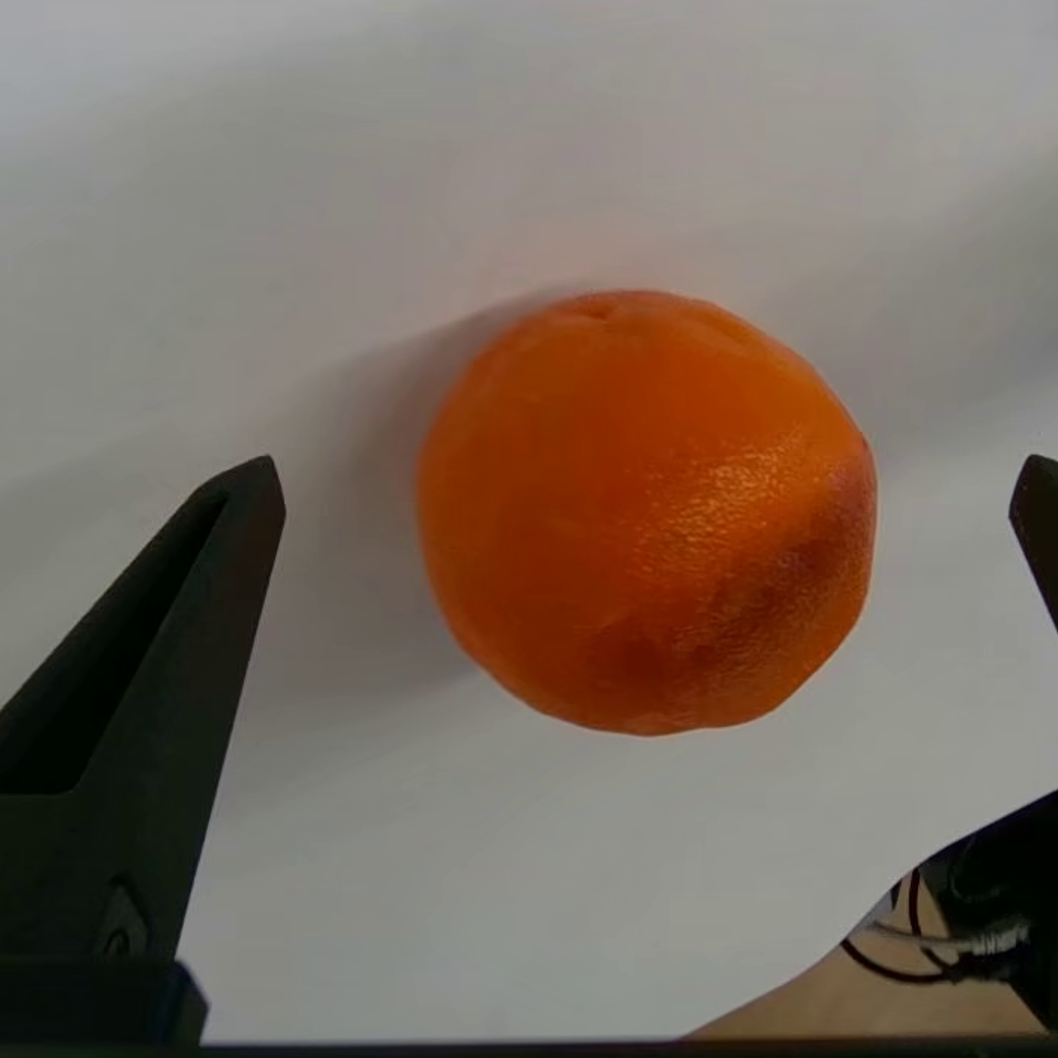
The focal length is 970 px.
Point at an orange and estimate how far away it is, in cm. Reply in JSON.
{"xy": [649, 507], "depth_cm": 13.3}
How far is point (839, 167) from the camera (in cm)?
19.7
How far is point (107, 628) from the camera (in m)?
0.09
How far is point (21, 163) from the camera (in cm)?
15.2
